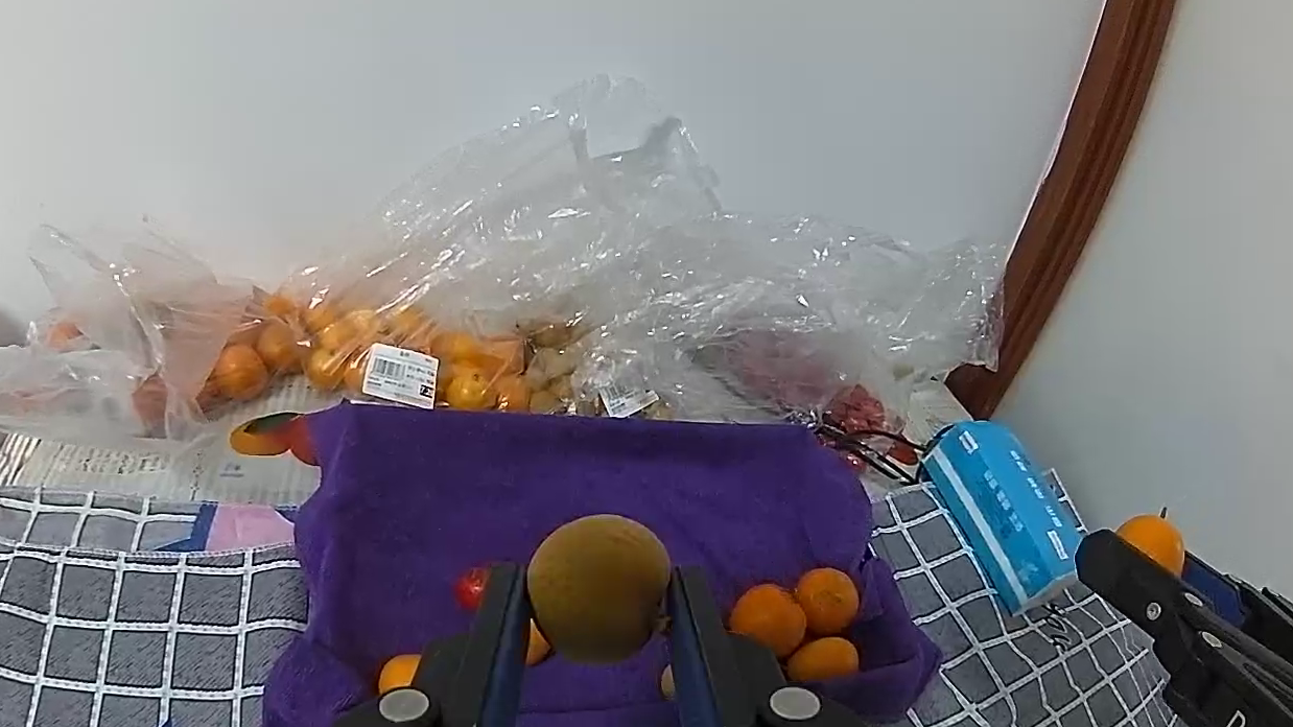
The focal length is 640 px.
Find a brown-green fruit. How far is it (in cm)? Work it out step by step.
Pixel: (596, 579)
Opposite edges: (578, 660), (611, 515)
Size in the image = √((611 - 578)² + (660 - 515)²) = 149 px
Real size ≈ 2.8 cm
Depth = focal length × real size / size in the image = 640 × 2.8 / 149 = 12.0 cm
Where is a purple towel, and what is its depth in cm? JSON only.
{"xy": [423, 498], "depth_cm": 37.9}
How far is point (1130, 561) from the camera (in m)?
0.137
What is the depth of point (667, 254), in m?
0.432
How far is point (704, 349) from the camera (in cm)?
43.9
